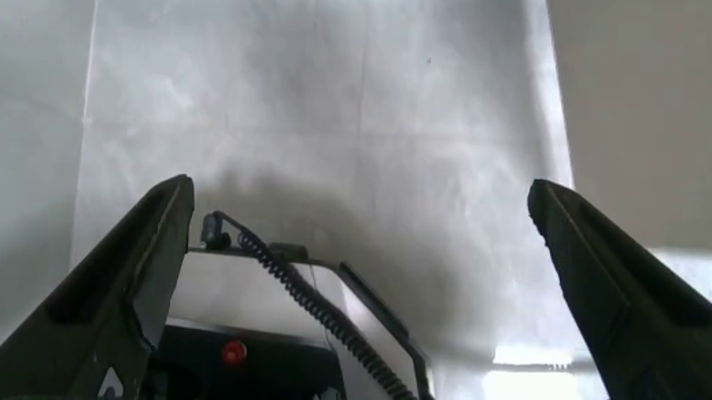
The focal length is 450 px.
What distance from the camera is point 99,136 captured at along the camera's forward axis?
88.0 centimetres

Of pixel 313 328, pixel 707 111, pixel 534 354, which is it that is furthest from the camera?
pixel 534 354

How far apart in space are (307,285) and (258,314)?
74 mm

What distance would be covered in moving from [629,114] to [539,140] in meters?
0.298

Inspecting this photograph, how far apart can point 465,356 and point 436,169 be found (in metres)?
0.314

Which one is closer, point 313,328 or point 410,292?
point 313,328

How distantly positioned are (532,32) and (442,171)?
27.4 centimetres

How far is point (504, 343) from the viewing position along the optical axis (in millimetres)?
735

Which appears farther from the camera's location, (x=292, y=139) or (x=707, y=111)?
(x=292, y=139)

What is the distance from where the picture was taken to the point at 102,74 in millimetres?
885

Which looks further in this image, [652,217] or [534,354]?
[534,354]

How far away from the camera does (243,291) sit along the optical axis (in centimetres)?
53.9

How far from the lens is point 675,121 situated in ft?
1.221

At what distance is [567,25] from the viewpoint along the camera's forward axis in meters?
0.581

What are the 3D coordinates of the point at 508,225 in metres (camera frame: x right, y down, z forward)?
(0.245, 0.041, 0.743)

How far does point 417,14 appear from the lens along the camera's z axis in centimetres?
79.2

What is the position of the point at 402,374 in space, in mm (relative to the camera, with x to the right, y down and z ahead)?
(52, 200, 515)

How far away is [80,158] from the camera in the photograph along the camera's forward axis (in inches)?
34.82

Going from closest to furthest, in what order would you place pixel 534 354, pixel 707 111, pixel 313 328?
pixel 707 111
pixel 313 328
pixel 534 354

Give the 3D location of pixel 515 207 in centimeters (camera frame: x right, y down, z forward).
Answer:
(25.6, 1.2, 74.3)

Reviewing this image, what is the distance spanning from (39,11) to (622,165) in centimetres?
93.3

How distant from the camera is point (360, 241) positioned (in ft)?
2.565

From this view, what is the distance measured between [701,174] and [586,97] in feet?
0.737
